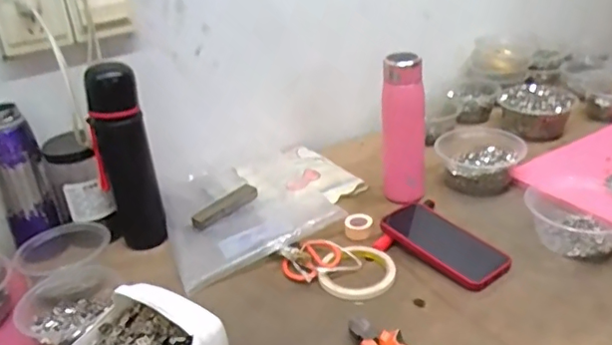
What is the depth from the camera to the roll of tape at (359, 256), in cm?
72.6
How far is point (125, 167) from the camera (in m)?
0.748
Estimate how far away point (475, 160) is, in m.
0.876
